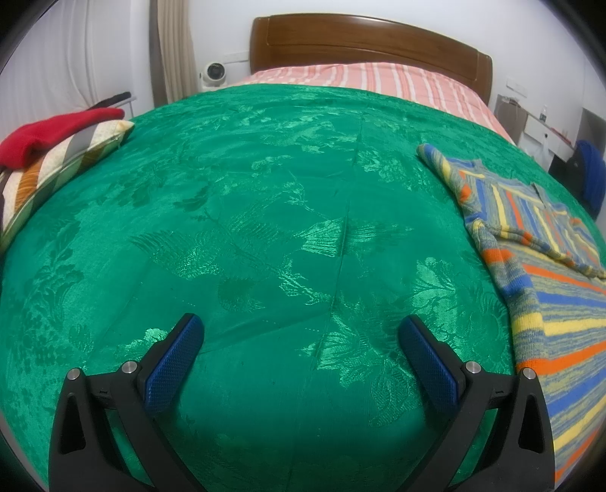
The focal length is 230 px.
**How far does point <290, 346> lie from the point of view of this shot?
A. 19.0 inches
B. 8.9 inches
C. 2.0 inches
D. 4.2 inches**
D.

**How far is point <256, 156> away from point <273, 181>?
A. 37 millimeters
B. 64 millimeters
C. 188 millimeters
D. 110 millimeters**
B.

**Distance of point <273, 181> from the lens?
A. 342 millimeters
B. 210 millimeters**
B.

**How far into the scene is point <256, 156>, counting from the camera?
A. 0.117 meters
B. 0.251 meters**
B.

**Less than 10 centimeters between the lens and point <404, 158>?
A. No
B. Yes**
A.

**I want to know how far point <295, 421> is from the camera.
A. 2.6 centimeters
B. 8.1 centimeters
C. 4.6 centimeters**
B.

